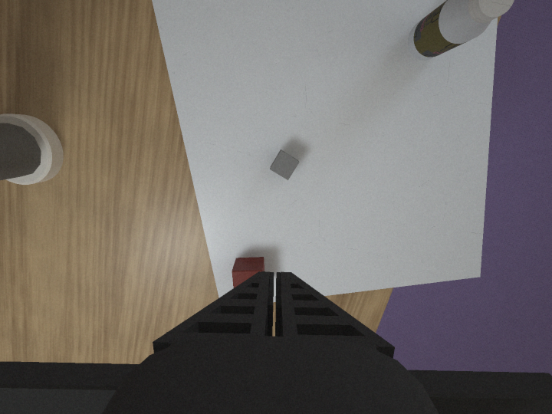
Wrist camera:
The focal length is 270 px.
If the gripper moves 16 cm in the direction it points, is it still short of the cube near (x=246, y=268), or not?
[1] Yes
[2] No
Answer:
1
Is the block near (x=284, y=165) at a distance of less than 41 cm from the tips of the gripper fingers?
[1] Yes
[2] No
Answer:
1
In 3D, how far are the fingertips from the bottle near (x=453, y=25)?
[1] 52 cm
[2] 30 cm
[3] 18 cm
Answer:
2
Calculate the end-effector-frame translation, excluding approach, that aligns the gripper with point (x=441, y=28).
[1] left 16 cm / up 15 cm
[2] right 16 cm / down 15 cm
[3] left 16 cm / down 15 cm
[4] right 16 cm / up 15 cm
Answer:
4
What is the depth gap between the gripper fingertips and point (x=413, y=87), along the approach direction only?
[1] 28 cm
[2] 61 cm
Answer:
1
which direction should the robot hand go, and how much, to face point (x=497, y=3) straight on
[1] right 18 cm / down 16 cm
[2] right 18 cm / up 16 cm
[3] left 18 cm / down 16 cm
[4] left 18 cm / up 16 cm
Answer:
2
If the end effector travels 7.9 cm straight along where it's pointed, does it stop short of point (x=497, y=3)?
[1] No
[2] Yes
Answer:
2
